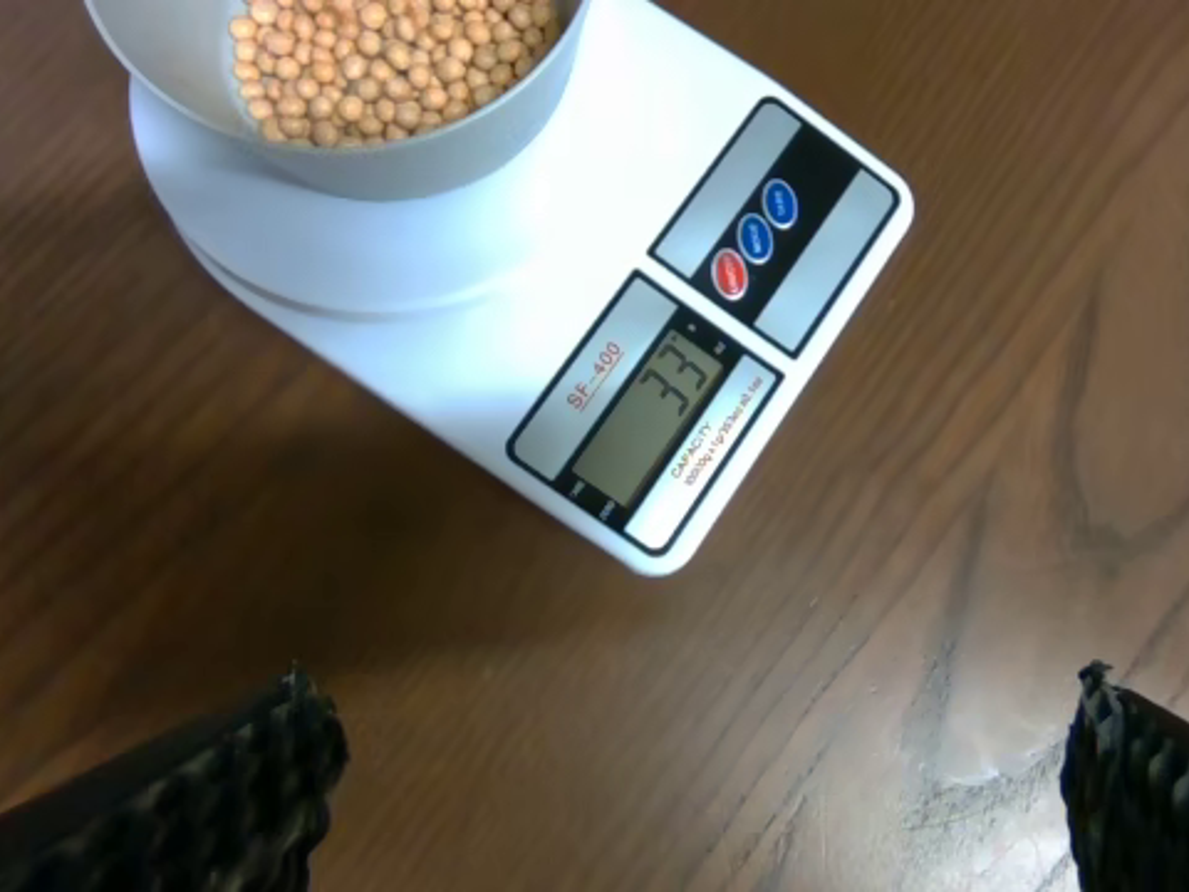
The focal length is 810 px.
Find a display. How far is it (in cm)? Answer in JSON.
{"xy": [662, 400], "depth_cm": 23.9}
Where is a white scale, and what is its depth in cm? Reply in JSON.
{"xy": [590, 308], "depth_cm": 23.8}
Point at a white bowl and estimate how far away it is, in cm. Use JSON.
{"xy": [167, 35], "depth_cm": 19.8}
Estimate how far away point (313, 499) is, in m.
0.243
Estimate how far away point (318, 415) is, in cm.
24.7
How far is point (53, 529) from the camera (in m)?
0.235
